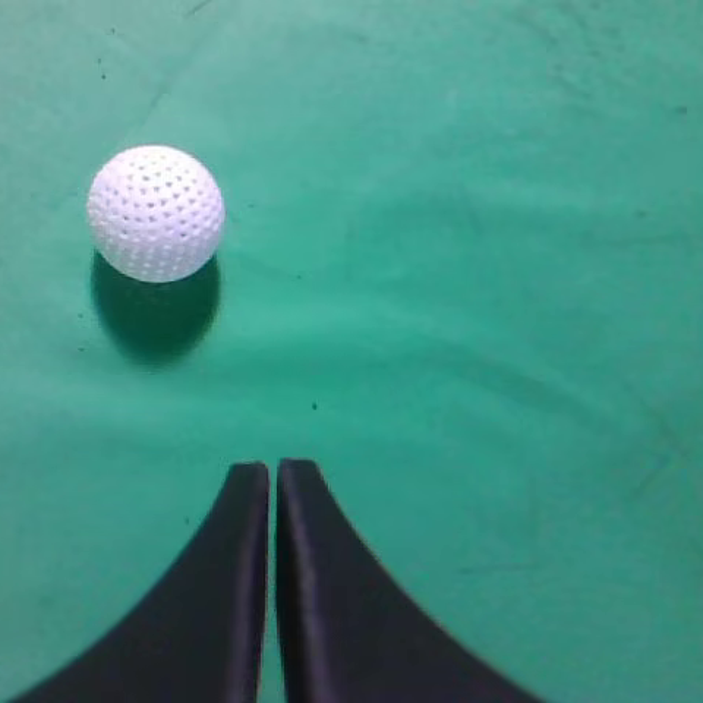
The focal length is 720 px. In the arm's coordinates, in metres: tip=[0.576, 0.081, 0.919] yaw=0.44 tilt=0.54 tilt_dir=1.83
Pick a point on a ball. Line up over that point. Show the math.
Ball: at (155, 211)
Where the gripper would land: (237, 483)
Gap right in the picture ≈ -0.026 m
Gap up in the picture ≈ 0.074 m
Picture right, in the arm's axes = (cos(yaw), sin(yaw)) = (cos(0.44), sin(0.44)) = (0.905, 0.426)
Picture up, in the arm's axes = (-sin(yaw), cos(yaw)) = (-0.426, 0.905)
Move = gap right × picture right + gap up × picture up = -0.026 × (0.905, 0.426) + 0.074 × (-0.426, 0.905) = (-0.055, 0.056) m
Goal = tip + move = (0.576, 0.081) + (-0.055, 0.056) = (0.521, 0.137) m
Distance to move = √((-0.055)² + 0.056²) = 0.078 m
Lined up before moving (within 0.02 m)? 0.078 ≥ 0.02, so no
